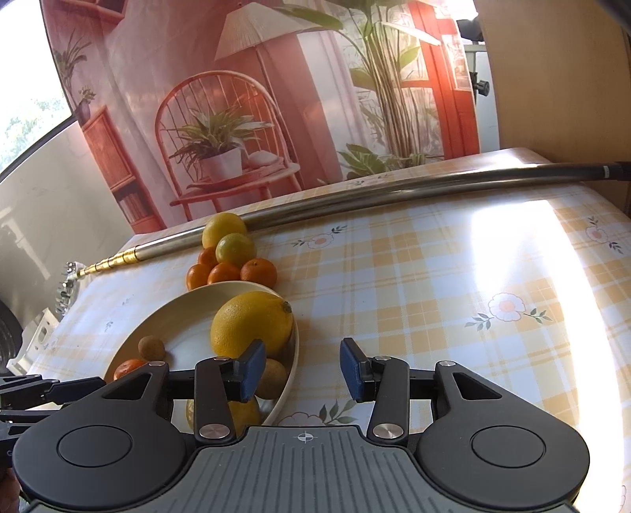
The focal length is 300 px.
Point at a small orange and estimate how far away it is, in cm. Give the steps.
Pixel: (259, 271)
Edges: (243, 266), (277, 276)
Span in pixels = √((277 - 243)² + (276 - 266)²) = 35 px
True span ≈ 3.6 cm
Distance from the camera = focal length · true span / span in pixels = 300 · 3.6 / 35 = 30.9 cm
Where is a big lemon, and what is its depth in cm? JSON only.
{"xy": [251, 316], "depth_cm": 19.0}
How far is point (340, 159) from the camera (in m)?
0.741
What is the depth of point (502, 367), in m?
0.152
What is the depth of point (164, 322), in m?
0.282
